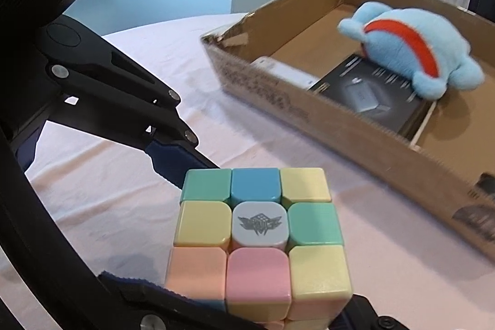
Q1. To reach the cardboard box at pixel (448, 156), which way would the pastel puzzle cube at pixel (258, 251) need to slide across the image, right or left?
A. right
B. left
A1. A

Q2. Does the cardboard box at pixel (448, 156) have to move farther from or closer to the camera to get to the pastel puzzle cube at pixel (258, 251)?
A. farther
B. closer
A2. B

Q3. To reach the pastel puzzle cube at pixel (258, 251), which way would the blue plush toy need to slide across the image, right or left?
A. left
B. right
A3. A

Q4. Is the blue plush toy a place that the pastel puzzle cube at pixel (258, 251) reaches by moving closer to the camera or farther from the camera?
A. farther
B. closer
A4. A

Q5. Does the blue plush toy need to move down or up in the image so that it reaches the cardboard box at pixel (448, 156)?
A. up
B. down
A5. B

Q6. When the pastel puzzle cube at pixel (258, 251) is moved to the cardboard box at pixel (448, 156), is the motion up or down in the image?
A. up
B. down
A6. A

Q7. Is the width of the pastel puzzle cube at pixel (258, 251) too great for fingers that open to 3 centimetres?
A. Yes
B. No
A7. A

